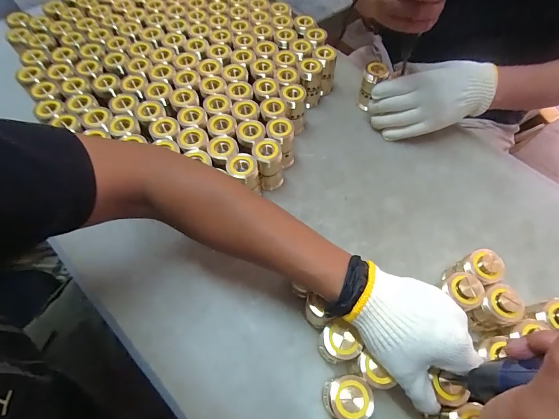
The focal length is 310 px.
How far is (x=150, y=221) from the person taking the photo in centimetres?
45.3

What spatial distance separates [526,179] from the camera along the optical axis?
1.561 feet

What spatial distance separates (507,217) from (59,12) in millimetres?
836

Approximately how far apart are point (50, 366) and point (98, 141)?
409 mm

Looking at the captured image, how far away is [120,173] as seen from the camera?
274mm

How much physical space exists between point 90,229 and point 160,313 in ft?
0.531

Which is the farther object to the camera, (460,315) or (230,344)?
(230,344)

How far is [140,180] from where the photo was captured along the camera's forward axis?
278 mm

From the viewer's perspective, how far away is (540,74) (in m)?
0.474

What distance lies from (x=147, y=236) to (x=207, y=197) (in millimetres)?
200

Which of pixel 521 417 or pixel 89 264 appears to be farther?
pixel 89 264

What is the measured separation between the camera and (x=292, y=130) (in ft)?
1.449

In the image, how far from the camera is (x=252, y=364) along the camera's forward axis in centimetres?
35.7

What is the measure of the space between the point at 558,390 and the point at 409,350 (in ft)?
0.428

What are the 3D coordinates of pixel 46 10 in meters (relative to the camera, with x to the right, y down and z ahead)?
(-0.424, -0.364, 0.613)

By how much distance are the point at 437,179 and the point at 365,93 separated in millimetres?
191

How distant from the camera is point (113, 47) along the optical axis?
21.11 inches

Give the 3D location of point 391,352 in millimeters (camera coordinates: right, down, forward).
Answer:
(98, 125, 264)

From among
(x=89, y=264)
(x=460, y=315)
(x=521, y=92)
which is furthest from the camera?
(x=521, y=92)

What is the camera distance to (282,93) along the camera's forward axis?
48.1cm

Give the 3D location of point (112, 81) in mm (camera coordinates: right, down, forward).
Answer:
(-250, -192, 495)

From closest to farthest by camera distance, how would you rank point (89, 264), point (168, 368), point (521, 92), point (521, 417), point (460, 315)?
point (521, 417)
point (460, 315)
point (168, 368)
point (89, 264)
point (521, 92)
